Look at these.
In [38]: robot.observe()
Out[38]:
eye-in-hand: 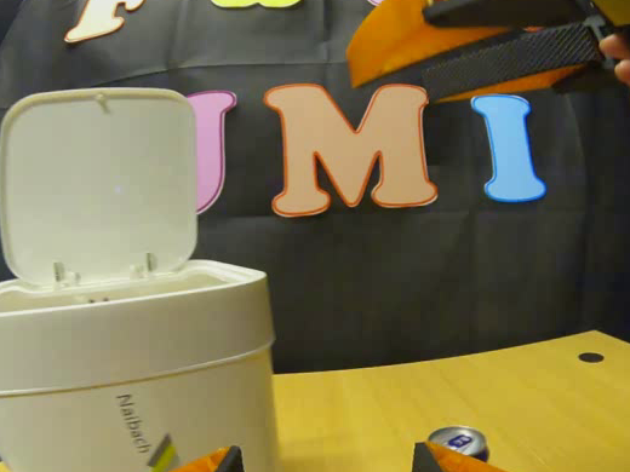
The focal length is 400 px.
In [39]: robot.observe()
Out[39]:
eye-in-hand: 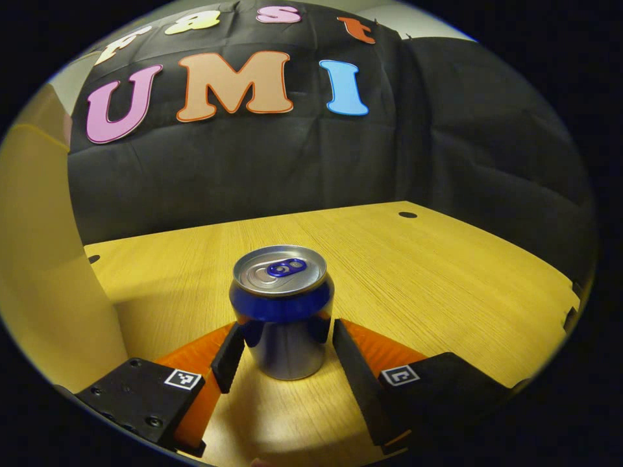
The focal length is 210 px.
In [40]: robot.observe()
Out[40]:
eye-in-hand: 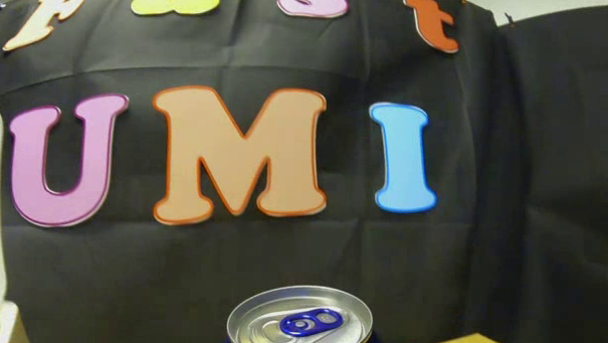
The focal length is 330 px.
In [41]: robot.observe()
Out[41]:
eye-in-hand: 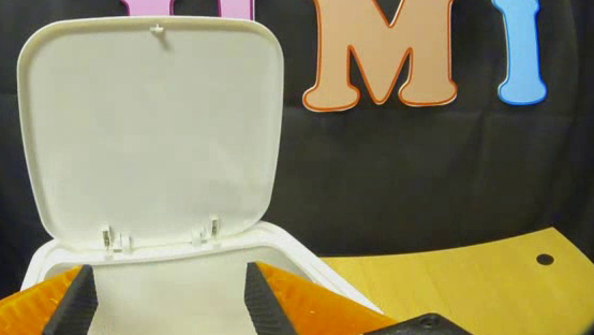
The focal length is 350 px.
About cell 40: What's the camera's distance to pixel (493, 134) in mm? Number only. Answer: 716
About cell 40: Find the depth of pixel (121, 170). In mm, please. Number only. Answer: 515
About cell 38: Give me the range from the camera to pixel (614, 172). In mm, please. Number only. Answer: 708
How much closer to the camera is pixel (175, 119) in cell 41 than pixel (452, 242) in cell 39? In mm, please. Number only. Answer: 194
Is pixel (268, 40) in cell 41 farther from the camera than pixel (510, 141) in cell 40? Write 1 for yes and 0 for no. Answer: 0
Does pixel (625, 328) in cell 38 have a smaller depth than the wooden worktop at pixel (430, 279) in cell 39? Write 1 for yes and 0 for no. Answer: 0
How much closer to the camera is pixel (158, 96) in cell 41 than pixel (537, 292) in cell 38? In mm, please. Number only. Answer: 544
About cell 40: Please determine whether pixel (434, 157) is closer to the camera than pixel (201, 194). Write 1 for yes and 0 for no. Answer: 0
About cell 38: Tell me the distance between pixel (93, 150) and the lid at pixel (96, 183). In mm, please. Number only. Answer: 33
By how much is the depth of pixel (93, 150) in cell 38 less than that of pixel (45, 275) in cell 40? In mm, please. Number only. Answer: 157
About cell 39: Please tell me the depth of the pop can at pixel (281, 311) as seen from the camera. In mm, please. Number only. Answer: 95
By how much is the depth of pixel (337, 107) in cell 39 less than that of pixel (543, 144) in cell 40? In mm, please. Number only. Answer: 125
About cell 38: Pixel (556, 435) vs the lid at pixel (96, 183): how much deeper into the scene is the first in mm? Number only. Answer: 62
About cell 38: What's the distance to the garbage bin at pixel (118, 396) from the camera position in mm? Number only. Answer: 146
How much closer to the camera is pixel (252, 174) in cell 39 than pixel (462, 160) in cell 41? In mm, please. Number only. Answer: 150
